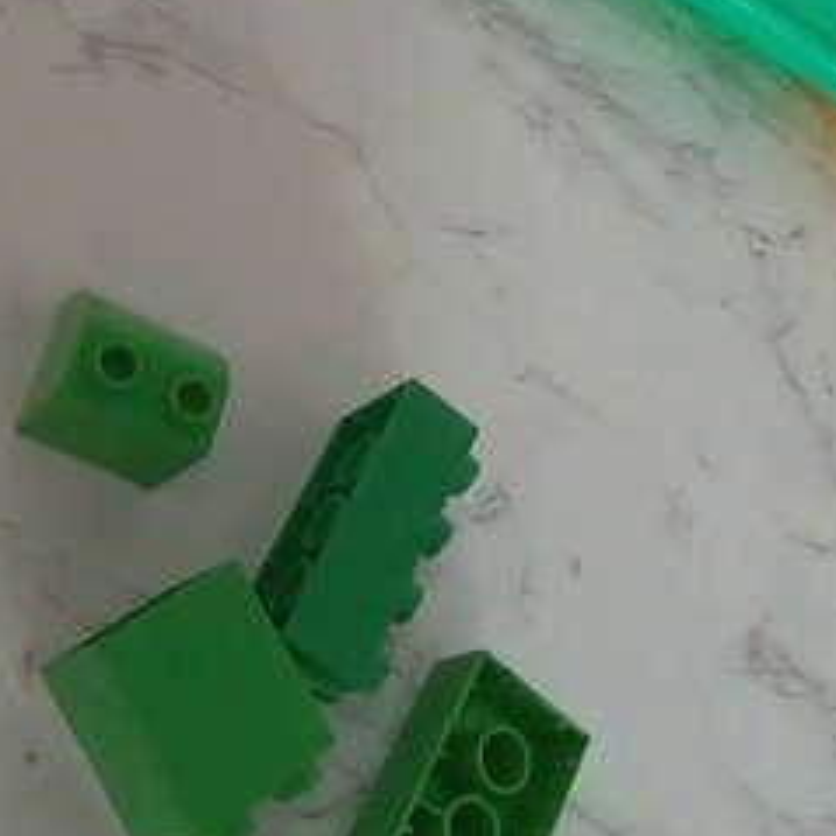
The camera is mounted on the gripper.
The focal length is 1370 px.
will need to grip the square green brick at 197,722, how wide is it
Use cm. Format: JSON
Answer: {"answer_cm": 4.1}
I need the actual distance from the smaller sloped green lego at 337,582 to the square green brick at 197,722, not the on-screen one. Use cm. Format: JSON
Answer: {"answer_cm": 3.9}
